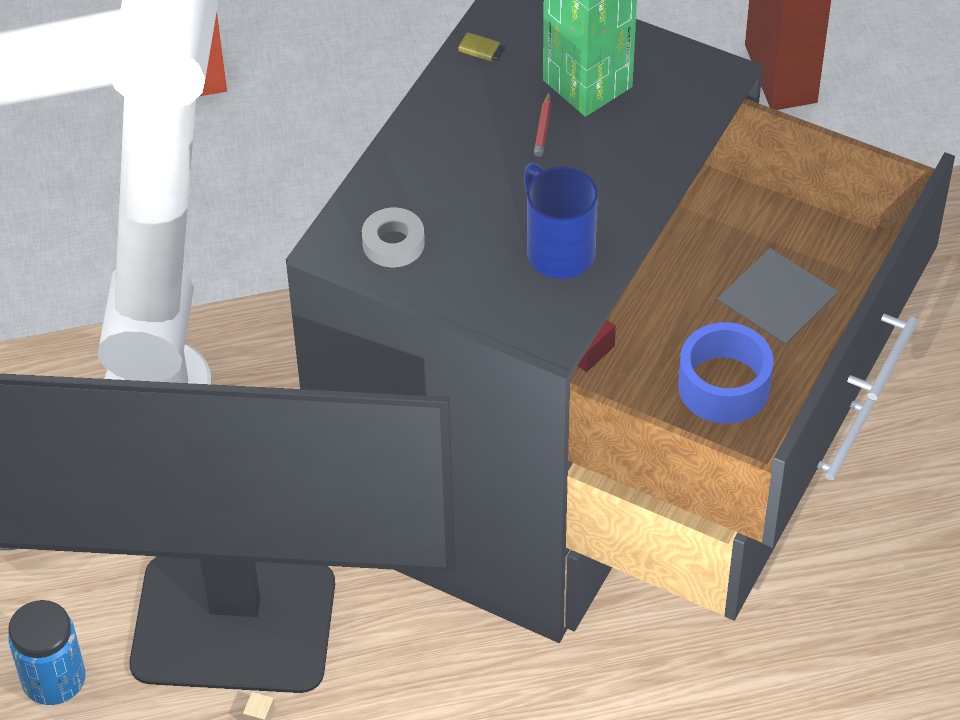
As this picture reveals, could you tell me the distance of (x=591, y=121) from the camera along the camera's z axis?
2793 mm

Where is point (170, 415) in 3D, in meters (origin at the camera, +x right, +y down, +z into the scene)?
(-0.314, 0.056, 2.682)

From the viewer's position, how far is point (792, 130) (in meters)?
2.855

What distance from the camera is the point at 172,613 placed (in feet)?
9.876

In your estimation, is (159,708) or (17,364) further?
(17,364)

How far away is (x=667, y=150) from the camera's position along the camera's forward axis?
2768mm

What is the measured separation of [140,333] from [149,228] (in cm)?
17.2

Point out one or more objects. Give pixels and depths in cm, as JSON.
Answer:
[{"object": "monitor", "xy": [228, 508], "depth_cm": 281.2}, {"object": "plug", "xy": [481, 47], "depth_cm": 284.6}]

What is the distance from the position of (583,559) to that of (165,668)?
489 mm

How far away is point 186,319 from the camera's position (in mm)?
3079

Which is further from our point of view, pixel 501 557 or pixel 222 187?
pixel 222 187

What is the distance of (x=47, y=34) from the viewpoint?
270.6 centimetres

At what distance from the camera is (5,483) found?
2805 millimetres

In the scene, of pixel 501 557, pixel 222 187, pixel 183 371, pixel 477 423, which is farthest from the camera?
pixel 222 187

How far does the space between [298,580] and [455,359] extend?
0.488 m

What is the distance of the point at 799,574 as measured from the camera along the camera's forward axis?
9.985 ft

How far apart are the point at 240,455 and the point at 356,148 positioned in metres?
1.932

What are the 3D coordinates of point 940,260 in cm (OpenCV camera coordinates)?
(57.8, -12.5, 332.0)
